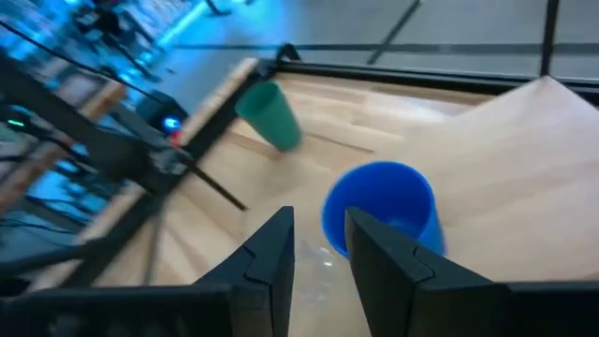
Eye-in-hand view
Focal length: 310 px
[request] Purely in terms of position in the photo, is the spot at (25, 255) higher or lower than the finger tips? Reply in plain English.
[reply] In the photo, the spot at (25, 255) appears lower than the finger tips.
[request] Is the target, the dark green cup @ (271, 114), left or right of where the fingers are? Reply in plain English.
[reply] Pretty sure it's left.
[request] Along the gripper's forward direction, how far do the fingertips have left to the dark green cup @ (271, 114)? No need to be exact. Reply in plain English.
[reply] Roughly 14 in.
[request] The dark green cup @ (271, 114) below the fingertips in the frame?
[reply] No.
